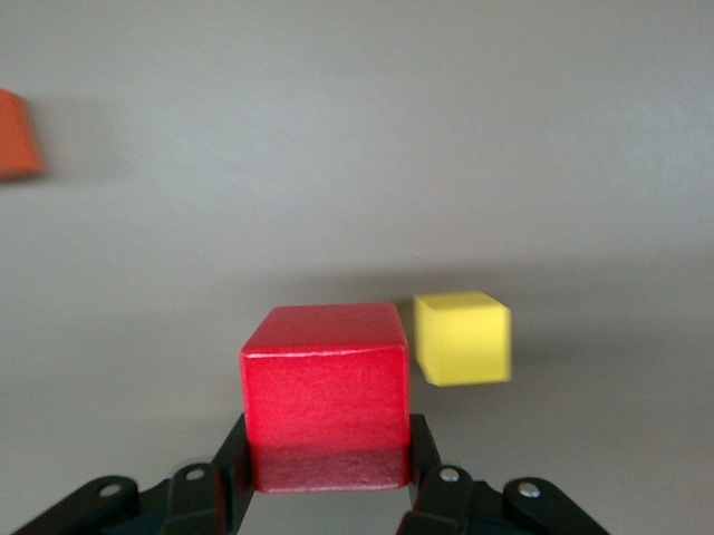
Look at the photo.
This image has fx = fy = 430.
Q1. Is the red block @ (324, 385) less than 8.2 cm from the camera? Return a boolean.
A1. false

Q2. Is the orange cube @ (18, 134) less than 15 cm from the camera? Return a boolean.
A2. false

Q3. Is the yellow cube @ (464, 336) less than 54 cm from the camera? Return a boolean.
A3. true

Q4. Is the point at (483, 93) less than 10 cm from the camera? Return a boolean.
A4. false

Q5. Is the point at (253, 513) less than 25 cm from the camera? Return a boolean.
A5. false

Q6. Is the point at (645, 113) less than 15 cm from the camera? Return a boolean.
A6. false

